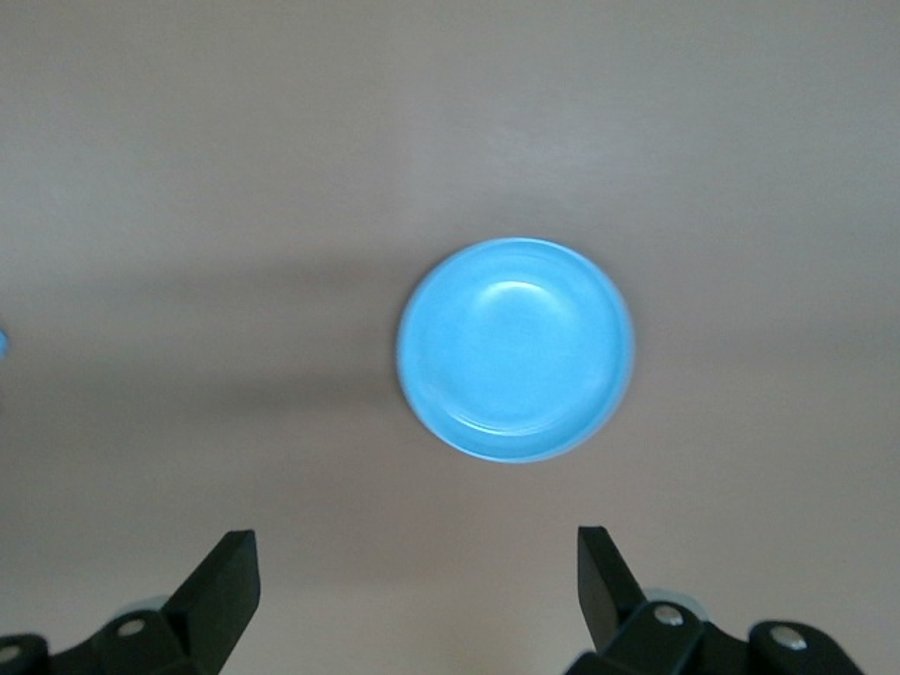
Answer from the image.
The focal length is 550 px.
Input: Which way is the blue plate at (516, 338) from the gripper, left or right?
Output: Right
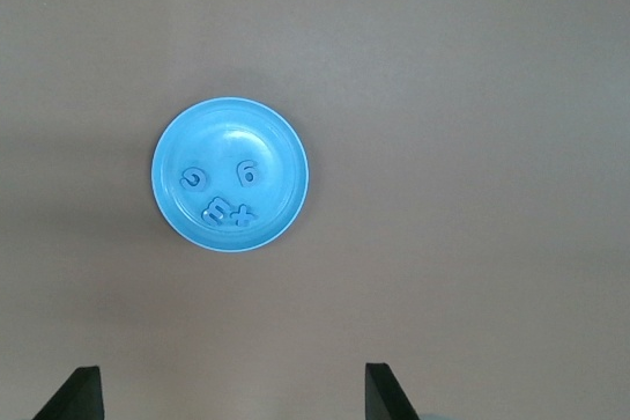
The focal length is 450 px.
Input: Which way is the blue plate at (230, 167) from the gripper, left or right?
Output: Left
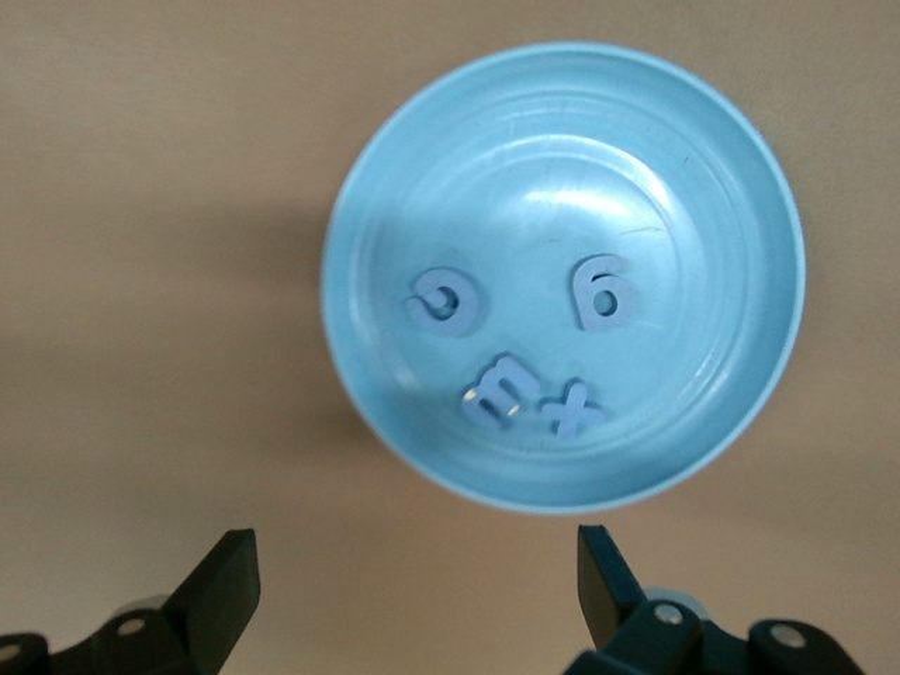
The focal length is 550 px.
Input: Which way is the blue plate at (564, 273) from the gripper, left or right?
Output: Right
